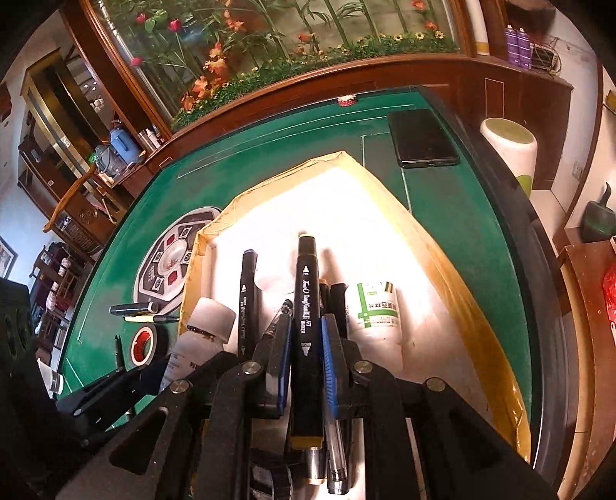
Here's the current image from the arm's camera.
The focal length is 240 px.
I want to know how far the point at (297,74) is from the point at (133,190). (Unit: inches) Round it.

My estimate is 57 inches.

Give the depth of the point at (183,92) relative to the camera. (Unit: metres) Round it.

1.03 metres.

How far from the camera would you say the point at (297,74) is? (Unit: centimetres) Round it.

The depth is 91 centimetres.

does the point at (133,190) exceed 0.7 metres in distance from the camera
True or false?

true

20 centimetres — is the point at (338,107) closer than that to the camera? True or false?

false

